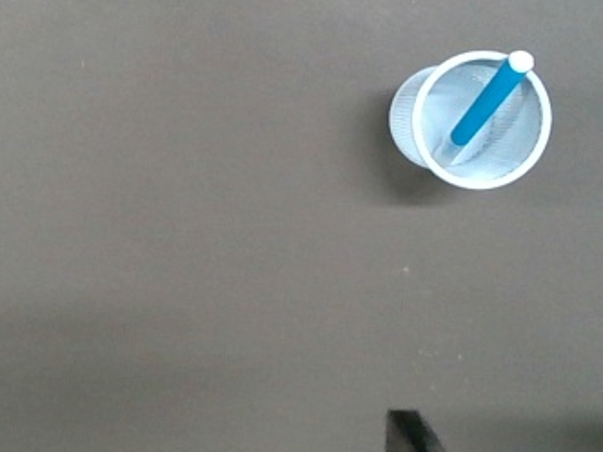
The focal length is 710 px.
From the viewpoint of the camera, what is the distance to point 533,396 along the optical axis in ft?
2.02

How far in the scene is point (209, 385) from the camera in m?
0.60

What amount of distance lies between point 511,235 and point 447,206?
0.185 ft

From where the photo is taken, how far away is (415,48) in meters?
0.56

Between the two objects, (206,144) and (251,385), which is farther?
(251,385)

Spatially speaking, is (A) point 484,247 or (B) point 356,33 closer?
(B) point 356,33

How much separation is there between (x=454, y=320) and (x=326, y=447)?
153 millimetres

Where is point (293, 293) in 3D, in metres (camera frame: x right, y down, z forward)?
(-0.008, 0.055, 0.589)

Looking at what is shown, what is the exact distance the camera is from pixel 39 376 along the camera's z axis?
1.936ft

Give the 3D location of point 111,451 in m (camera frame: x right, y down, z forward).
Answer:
(-0.165, 0.196, 0.606)

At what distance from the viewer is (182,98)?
0.56 metres

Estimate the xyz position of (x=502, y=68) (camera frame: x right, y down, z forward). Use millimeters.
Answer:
(129, -103, 469)

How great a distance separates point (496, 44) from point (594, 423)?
1.064 feet

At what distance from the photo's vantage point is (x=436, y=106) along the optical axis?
1.809 feet

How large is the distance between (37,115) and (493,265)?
391 millimetres

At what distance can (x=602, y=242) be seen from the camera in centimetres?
59.7

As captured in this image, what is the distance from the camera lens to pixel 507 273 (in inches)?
23.49

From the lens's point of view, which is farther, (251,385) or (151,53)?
(251,385)

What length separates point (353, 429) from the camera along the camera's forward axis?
61.4cm

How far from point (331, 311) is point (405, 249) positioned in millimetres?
79

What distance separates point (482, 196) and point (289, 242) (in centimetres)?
15.8
